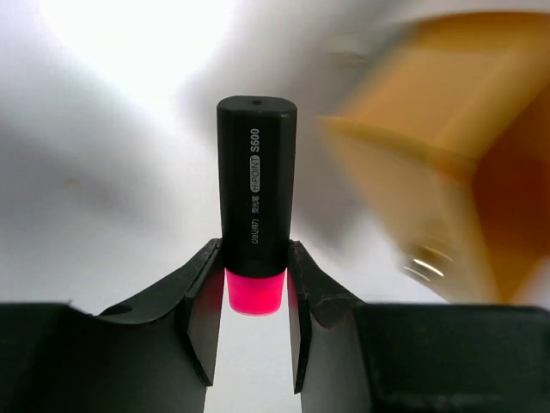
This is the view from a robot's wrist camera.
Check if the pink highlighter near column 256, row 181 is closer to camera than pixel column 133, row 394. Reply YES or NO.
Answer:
NO.
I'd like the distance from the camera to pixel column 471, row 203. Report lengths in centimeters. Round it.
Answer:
31
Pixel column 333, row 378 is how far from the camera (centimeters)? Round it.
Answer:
6
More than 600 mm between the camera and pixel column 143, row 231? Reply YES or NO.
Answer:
NO.
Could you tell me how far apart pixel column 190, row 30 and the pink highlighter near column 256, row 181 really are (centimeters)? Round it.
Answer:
18
